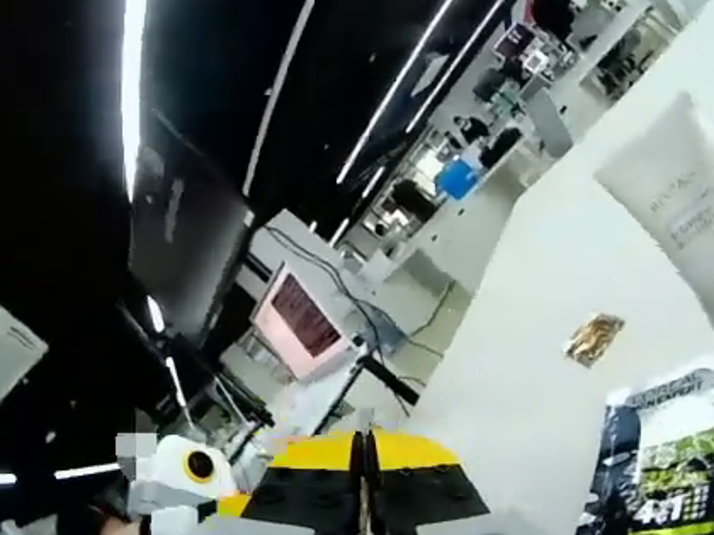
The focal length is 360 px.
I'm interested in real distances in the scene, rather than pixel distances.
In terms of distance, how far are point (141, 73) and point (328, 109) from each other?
2940mm

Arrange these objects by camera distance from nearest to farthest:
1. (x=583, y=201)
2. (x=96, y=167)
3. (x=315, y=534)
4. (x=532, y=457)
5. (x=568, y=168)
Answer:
(x=315, y=534), (x=532, y=457), (x=583, y=201), (x=568, y=168), (x=96, y=167)

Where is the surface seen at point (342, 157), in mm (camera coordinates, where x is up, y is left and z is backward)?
(1668, 222, -5252)

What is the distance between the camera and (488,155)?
2582 mm

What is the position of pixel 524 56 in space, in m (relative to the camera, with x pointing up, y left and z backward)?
(2.952, -2.309, -3.984)

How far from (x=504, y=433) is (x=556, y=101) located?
2.416m

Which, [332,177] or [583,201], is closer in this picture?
[583,201]

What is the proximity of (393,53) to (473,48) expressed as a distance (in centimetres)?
190.0

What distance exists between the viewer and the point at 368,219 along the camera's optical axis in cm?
552.0

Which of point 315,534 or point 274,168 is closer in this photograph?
point 315,534

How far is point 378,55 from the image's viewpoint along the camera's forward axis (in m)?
3.892

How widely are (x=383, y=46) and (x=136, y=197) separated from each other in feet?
13.343

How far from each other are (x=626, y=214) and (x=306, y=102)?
385.4 cm

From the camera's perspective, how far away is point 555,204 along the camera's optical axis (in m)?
0.746

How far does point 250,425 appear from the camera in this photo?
52.00 inches

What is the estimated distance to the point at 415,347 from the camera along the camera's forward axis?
3.592 metres

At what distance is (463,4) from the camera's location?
13.645 feet

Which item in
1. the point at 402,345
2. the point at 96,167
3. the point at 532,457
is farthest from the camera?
the point at 402,345

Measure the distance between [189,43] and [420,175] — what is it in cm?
420.0

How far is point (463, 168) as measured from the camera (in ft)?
9.206

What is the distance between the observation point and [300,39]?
274.4 cm

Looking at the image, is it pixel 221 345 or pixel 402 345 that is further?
pixel 221 345

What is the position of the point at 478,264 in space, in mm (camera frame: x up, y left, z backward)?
(31, -1013, -2887)
